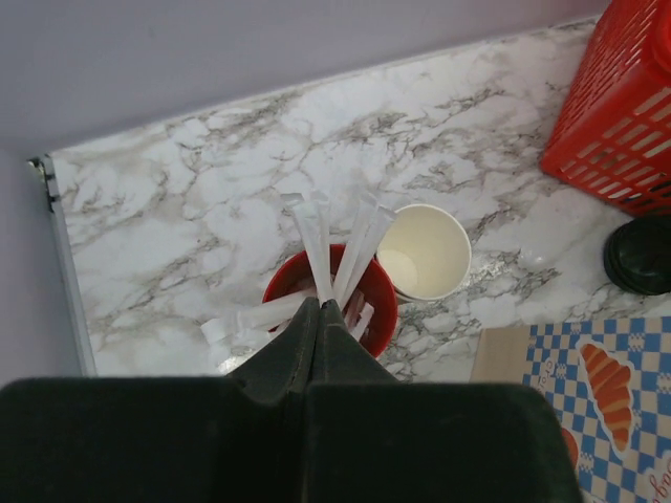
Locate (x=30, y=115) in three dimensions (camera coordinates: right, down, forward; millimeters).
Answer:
(-336, -154, 444)

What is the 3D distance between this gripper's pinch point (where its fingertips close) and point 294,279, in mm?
199

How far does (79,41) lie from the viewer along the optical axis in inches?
14.85

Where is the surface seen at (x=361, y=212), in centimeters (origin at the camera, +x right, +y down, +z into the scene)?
(1.7, -3.3, 30.6)

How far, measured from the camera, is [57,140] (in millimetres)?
494

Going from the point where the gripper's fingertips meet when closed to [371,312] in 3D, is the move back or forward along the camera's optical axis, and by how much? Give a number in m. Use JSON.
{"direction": "forward", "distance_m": 0.207}

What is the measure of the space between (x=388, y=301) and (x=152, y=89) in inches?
14.34

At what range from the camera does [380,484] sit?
0.096 ft

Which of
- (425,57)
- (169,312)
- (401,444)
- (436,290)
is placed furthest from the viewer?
(425,57)

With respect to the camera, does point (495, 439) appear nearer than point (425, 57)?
Yes

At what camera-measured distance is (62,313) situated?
1.558 feet

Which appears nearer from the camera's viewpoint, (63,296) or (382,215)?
(382,215)

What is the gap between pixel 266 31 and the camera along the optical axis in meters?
0.44

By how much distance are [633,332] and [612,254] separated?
0.27 meters

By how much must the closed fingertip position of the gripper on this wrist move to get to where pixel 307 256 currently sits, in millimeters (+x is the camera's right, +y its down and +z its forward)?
(-16, -19, 157)

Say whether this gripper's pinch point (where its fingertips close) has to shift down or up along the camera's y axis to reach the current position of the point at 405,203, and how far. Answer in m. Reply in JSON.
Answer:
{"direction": "up", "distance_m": 0.084}

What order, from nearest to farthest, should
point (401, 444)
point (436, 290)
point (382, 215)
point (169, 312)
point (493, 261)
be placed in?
point (401, 444)
point (382, 215)
point (436, 290)
point (169, 312)
point (493, 261)

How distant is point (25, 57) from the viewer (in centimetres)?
37.5

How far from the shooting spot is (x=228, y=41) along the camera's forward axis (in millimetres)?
435

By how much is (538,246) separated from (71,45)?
21.56 inches

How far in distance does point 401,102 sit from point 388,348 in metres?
0.32

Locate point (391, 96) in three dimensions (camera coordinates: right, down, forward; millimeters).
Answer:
(70, -210, 539)

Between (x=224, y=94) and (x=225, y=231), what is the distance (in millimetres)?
175

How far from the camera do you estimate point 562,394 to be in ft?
1.03

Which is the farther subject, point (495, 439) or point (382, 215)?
point (382, 215)

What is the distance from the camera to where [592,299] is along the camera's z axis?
500 mm
